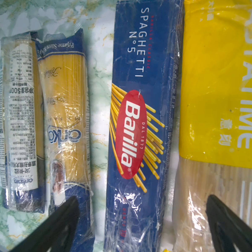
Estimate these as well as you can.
From the jaws, how far left or right is the yellow bag at pixel [223, 87]? Give it in metres. Roughly is fine. Return JSON. Use signs: + is left.
Answer:
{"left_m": -0.07}
Out of the yellow-navy bag at pixel [67, 122] and the Barilla box at pixel [138, 122], which is closer to the end effector? Return JSON.
Answer:
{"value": "Barilla box"}
vertical offset, wrist-cam image, gripper line to the yellow bag at pixel [223, 87]
Give it in metres. Roughly is fine. Return JSON. Count up as positive.
Answer:
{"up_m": 0.06}
How far does the arm still need to advance before the fingertips are even with the yellow bag at pixel [223, 87]? Give it in metres. Roughly is fine. Return JSON.
Answer:
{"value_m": 0.06}
